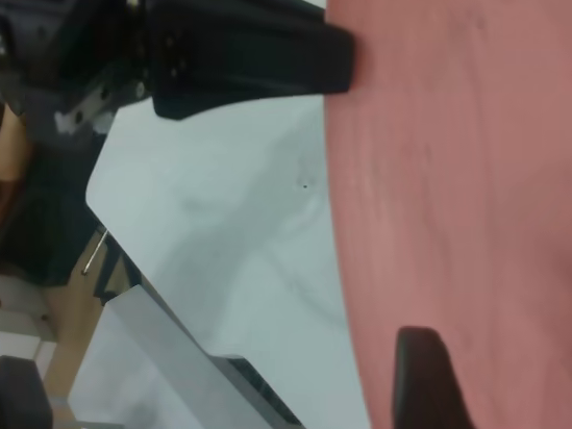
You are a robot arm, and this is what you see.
How far back is the surface at (83,325) relative to the surface at (333,319), as seen by the camera (millimeters)?
Answer:
2152
Find out if the surface at (202,392) is farther than 700 mm from the camera
(Y/N)
Answer:
Y
When you look at this photo, can you tell me which of the two, the surface at (167,427) or the surface at (17,385), is positioned farther away from the camera that took it?
Answer:
surface at (167,427)
